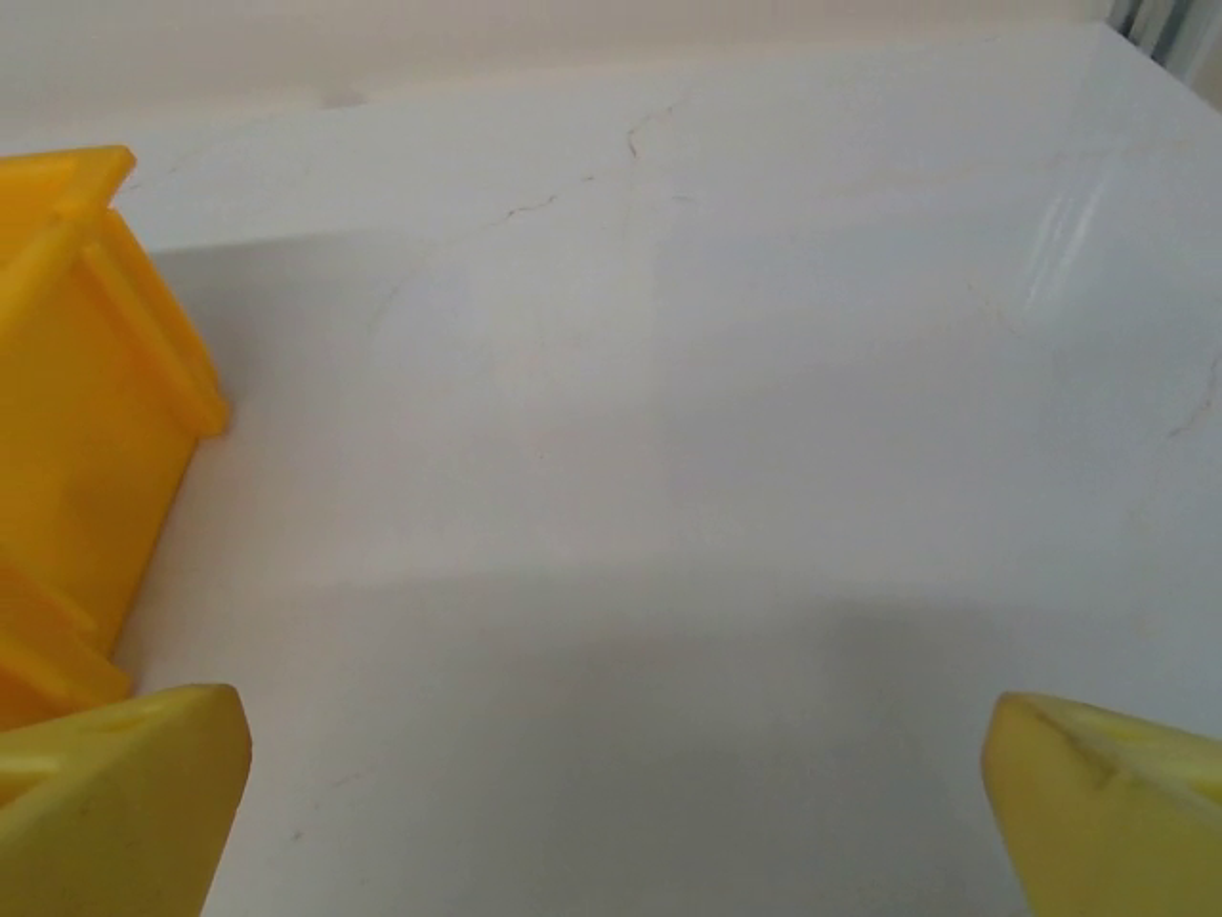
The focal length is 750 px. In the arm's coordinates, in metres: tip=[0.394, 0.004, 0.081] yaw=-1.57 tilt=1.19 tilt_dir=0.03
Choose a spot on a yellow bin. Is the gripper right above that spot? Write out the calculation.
Yellow bin: at (107, 377)
Spot straight below the gripper: (642, 864)
Error right in the picture ≈ -0.130 m
Error up in the picture ≈ 0.099 m
Picture right, in the arm's axes = (cos(yaw), sin(yaw)) = (cos(-1.57), sin(-1.57)) = (0.001, -1.000)
Picture up, in the arm's axes = (-sin(yaw), cos(yaw)) = (1.000, 0.001)
Move = error right × picture right + error up × picture up = -0.130 × (0.001, -1.000) + 0.099 × (1.000, 0.001) = (0.099, 0.130) m
New position = tip + move = (0.394, 0.004) + (0.099, 0.130) = (0.493, 0.134) m
Distance to move = √(0.099² + 0.130²) = 0.163 m
Lined up (within 0.02 m)? 0.163 ≥ 0.02, so no
